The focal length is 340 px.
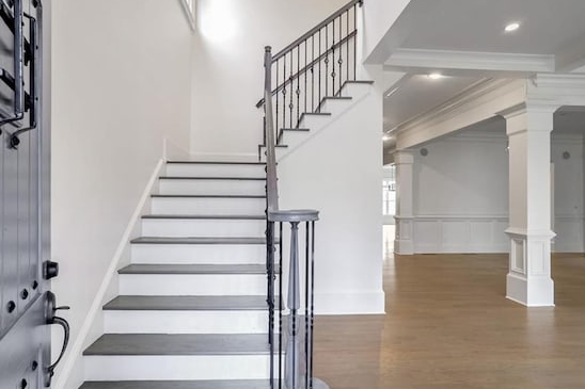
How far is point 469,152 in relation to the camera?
25.9 feet

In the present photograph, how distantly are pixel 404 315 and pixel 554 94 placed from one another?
3.04 meters

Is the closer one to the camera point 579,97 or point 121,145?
point 121,145

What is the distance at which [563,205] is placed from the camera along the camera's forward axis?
8185mm

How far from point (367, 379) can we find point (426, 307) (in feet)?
6.14

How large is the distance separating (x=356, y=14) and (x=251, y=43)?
190 cm

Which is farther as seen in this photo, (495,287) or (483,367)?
(495,287)

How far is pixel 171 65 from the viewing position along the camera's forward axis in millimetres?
3875

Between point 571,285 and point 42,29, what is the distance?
21.2 ft

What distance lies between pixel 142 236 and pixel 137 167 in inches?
22.6

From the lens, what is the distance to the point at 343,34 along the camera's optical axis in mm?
5349

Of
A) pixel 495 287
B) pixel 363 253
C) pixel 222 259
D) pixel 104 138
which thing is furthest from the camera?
pixel 495 287

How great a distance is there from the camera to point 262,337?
6.70 feet

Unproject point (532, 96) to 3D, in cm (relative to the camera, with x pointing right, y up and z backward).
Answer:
(271, 111, -390)

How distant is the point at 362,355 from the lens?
2556mm

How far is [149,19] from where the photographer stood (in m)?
3.07

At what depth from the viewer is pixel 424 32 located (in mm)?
2975

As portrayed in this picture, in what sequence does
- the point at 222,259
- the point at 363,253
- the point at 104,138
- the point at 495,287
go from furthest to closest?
the point at 495,287 > the point at 363,253 > the point at 222,259 > the point at 104,138

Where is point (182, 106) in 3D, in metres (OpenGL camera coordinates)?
(-1.48, 1.18, -4.44)

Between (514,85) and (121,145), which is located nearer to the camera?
(121,145)

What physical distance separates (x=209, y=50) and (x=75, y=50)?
3.59 metres

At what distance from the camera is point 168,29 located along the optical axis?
369 centimetres

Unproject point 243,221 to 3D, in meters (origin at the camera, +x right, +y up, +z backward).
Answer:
(-0.42, -0.23, -2.88)
